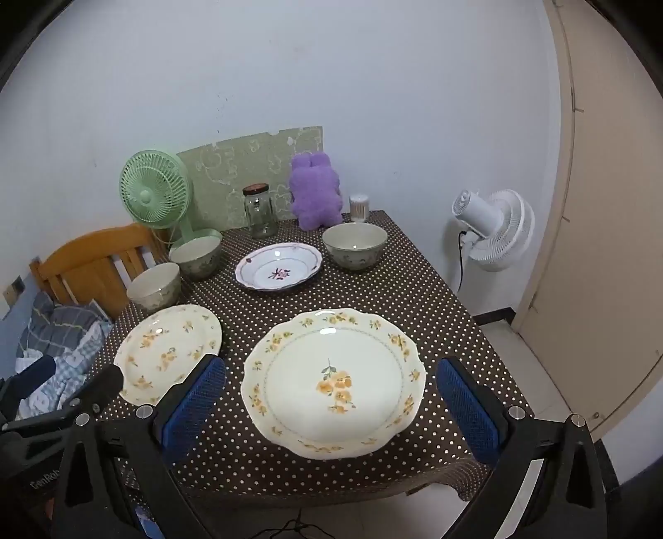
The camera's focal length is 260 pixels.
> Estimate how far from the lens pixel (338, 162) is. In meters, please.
About 0.705 m.
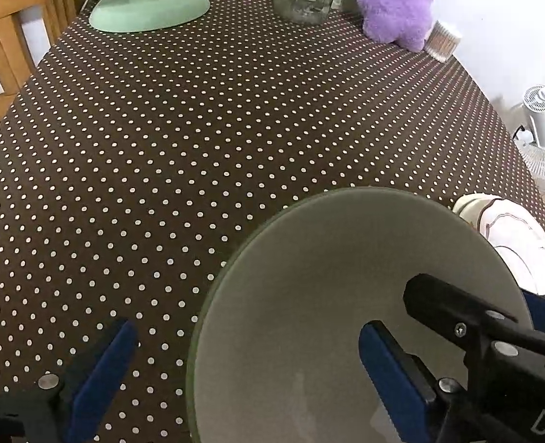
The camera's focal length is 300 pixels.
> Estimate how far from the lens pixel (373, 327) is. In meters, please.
About 0.100 m.
